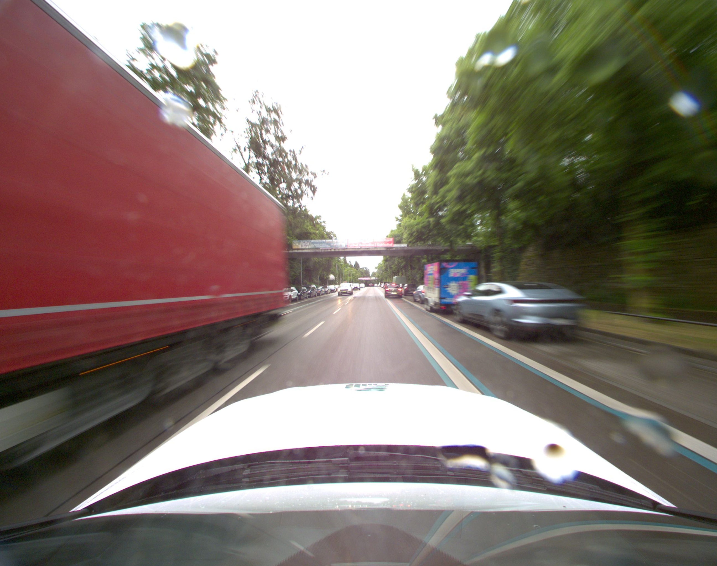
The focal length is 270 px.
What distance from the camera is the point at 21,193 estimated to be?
6.69 ft

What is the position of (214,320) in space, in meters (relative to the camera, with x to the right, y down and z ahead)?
(-2.47, 0.63, 4.43)

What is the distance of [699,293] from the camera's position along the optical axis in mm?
9857

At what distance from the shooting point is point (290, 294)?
8645mm

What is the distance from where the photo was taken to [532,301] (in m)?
6.56

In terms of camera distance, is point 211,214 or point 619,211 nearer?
point 211,214

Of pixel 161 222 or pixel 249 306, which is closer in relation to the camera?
pixel 161 222

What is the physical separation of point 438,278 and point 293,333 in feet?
24.2

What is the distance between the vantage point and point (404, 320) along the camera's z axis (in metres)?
10.8

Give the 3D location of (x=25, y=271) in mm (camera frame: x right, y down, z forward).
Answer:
(-2608, -73, 2067)

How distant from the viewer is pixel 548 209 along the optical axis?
14.3 meters

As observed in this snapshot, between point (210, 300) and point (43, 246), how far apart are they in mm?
2241

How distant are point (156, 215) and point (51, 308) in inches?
62.0

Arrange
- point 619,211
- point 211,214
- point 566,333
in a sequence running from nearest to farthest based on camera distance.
point 211,214, point 566,333, point 619,211

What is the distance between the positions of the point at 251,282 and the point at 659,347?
8.67 m

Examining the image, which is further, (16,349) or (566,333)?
(566,333)

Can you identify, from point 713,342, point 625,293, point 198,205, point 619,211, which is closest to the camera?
point 198,205

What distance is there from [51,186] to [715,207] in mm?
21605

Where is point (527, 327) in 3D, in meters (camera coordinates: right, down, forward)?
(3.98, 1.11, 6.49)

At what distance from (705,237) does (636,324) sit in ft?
22.7

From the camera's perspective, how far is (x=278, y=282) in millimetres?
7648

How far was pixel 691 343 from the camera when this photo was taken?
5253 millimetres

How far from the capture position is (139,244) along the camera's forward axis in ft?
10.1
